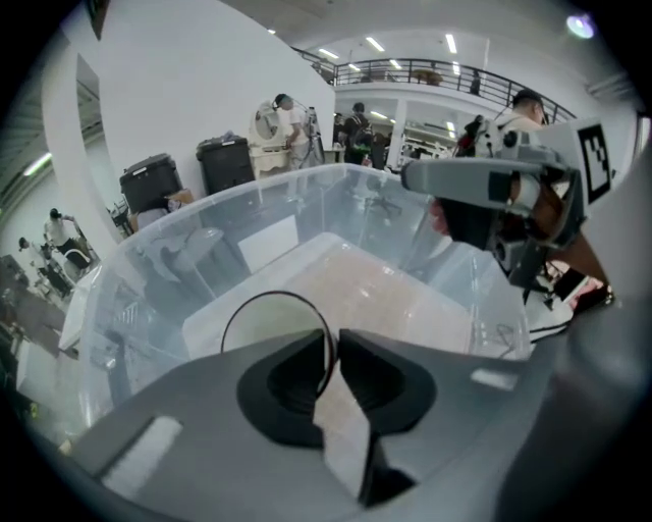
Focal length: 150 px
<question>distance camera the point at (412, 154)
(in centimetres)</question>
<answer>About 379.8 centimetres.</answer>
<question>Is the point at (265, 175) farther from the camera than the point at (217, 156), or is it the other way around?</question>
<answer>The point at (265, 175).</answer>
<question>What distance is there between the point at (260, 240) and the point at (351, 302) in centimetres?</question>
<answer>About 30.0 centimetres.</answer>
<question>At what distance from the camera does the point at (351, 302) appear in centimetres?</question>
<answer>About 43.3 centimetres.</answer>
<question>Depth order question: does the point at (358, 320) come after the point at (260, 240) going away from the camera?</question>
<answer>Yes.</answer>
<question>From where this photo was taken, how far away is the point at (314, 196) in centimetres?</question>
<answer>About 40.8 centimetres.</answer>
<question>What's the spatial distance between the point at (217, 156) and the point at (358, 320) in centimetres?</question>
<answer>About 187.1 centimetres.</answer>
